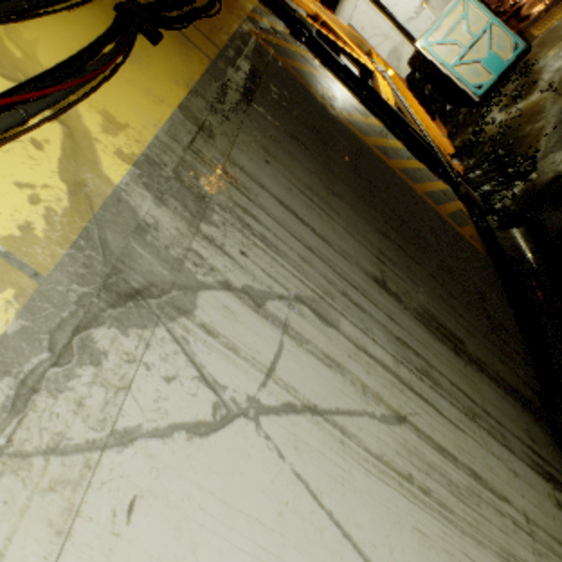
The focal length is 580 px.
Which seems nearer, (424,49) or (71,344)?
(71,344)

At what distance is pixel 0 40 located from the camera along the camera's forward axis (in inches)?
114

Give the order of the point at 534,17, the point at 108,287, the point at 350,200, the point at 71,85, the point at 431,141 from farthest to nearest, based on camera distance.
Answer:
1. the point at 534,17
2. the point at 431,141
3. the point at 350,200
4. the point at 71,85
5. the point at 108,287

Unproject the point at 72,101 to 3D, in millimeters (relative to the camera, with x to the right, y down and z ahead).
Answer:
(-1092, -946, 2937)

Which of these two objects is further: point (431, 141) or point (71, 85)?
point (431, 141)

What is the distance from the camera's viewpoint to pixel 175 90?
13.3 feet

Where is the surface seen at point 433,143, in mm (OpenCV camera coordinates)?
(2783, -2556, 10532)

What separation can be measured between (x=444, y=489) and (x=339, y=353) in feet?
3.07

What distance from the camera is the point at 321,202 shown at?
15.6ft

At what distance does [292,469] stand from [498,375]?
10.7 ft

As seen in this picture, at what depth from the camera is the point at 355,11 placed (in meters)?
13.6

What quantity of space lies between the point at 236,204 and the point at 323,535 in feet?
6.62

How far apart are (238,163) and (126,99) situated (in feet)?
3.03

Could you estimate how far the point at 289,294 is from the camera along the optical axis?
343 centimetres

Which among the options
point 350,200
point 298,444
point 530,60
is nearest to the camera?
point 298,444

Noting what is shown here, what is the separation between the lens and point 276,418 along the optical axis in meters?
2.65

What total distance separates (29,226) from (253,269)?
1348 mm

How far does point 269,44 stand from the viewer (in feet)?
22.4

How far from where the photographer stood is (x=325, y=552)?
237 centimetres

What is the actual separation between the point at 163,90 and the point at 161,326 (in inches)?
83.2

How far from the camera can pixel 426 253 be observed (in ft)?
19.7

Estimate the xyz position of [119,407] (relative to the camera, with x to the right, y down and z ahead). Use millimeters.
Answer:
(-574, 445, 2059)

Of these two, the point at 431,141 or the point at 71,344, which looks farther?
the point at 431,141
